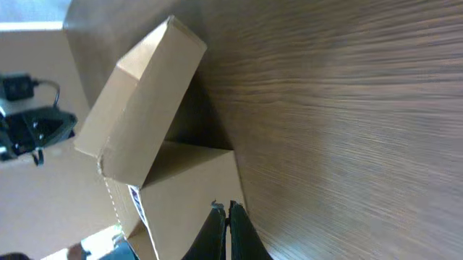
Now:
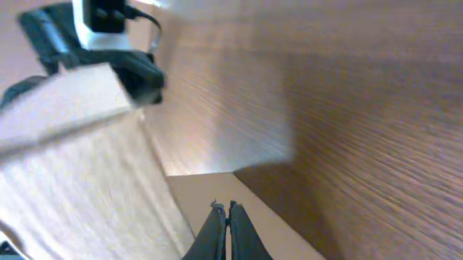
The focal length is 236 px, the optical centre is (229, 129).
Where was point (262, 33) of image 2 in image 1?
[136, 9]
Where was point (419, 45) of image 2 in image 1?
out of view
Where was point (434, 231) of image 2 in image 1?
[249, 89]
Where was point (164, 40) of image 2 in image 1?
[85, 55]
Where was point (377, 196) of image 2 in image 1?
[224, 86]
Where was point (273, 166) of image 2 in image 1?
[179, 108]
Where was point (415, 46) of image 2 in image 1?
out of view
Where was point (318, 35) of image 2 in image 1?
out of view
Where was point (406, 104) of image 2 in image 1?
[211, 14]
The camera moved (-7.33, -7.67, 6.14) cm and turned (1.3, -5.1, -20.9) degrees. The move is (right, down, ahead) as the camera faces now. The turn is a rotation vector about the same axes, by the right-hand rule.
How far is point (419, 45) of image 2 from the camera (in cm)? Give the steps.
Match in image 1: out of view, so can't triangulate
Depth ≈ 14.1 cm
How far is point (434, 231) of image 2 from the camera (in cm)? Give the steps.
Match in image 1: (249, 89)
Lens distortion: small
With the camera's turn undone = (249, 89) rotated by (-1.3, 5.1, 20.9) degrees = (282, 108)
Shift in x = 282 - 434 = -152 px
Pixels from centre = 282 - 229 = 53 px
Depth = (focal length · move right - pixels from centre · move ahead) / shift = (236 · (-7.33) - 53 · 6.14) / (-152) = (-1729.88 - 325.42) / (-152) = -2055.3 / (-152) = 13.5 cm
